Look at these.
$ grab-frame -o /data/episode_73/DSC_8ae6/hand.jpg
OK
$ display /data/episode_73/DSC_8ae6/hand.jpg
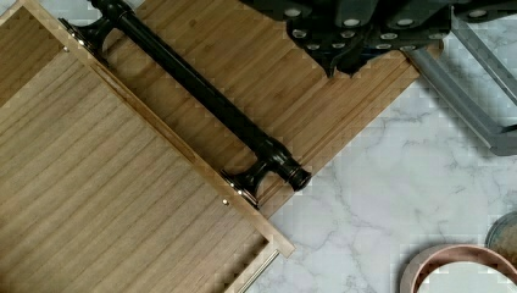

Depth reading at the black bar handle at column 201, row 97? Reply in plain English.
The black bar handle at column 201, row 97 is at a depth of 15.0 in.
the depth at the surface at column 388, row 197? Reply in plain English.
The photo places the surface at column 388, row 197 at a depth of 17.1 in.
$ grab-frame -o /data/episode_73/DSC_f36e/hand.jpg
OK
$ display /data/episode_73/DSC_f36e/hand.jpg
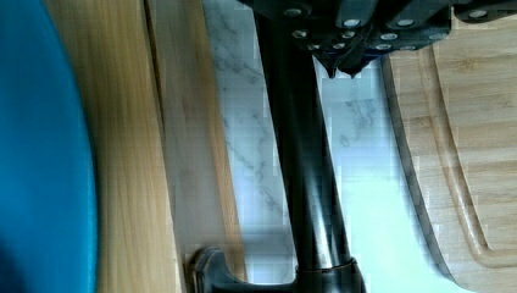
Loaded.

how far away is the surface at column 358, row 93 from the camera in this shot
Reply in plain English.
The range from the camera to the surface at column 358, row 93 is 10.5 in.
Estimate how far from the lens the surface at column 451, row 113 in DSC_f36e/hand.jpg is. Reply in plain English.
The distance between the lens and the surface at column 451, row 113 in DSC_f36e/hand.jpg is 9.1 in.
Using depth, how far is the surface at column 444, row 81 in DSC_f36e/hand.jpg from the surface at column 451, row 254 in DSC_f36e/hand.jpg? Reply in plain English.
The Euclidean distance from the surface at column 444, row 81 in DSC_f36e/hand.jpg to the surface at column 451, row 254 in DSC_f36e/hand.jpg measures 4.2 in.
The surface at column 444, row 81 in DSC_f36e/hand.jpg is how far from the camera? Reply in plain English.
The depth of the surface at column 444, row 81 in DSC_f36e/hand.jpg is 9.1 in.
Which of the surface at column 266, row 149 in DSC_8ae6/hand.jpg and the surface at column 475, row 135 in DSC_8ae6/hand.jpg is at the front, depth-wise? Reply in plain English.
Of the surface at column 266, row 149 in DSC_8ae6/hand.jpg and the surface at column 475, row 135 in DSC_8ae6/hand.jpg, the shallower in depth is the surface at column 266, row 149 in DSC_8ae6/hand.jpg.
